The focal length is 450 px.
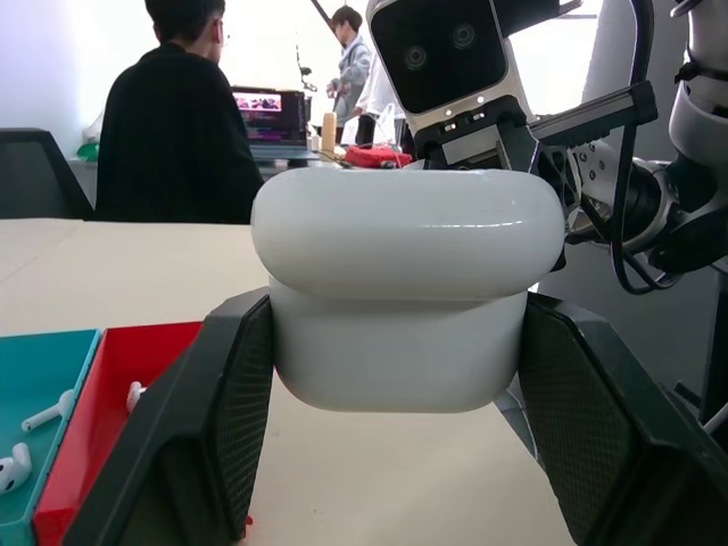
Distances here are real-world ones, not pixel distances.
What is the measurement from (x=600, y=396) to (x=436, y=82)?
140mm

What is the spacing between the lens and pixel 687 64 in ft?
0.88

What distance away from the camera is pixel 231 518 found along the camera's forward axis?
0.07 metres

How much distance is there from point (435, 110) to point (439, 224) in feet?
0.39

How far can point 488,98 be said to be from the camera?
0.545 ft

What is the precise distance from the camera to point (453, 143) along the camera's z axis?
6.67 inches

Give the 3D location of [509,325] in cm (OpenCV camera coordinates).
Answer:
(2.8, 1.0, 8.7)

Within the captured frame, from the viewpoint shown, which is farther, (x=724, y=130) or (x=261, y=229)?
(x=724, y=130)

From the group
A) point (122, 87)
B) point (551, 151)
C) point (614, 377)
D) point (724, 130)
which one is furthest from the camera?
point (122, 87)

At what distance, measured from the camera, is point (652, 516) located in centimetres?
6.0

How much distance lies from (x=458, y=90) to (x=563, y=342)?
0.405ft

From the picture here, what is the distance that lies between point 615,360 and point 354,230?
0.04 metres

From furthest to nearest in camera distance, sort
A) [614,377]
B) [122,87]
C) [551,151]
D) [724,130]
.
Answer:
[122,87], [724,130], [551,151], [614,377]

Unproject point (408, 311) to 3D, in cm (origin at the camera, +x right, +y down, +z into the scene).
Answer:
(0.9, 0.6, 8.4)

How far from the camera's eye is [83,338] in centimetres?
32.9

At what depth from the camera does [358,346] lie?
0.09 meters

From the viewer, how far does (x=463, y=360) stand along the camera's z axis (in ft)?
0.28

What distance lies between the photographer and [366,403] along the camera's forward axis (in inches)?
3.57

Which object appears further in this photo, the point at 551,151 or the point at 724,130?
the point at 724,130

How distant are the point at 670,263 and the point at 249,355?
1.094ft

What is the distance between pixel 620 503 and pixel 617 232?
0.22 metres

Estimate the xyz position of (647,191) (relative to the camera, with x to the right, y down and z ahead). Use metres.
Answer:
(0.189, -0.057, 0.295)

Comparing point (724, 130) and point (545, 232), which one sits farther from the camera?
point (724, 130)
